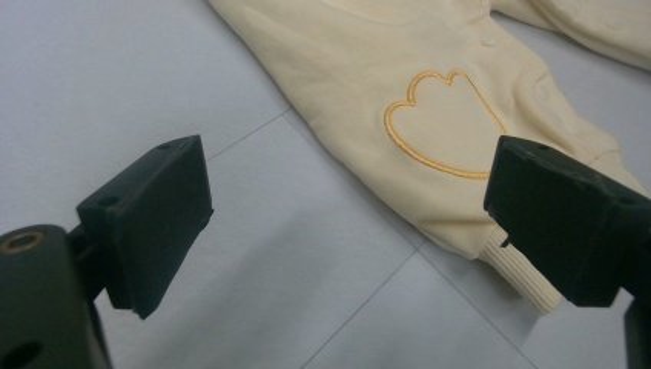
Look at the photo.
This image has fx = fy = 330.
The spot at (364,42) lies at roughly 16.1 cm from the camera.
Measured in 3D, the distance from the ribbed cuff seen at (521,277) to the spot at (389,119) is 8.2 cm.
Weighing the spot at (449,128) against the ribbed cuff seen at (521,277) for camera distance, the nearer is the ribbed cuff seen at (521,277).
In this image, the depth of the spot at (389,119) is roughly 14.7 cm.
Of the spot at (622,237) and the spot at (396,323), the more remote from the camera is the spot at (396,323).
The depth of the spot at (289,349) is 12.2 cm.
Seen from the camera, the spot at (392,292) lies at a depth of 13.6 cm.
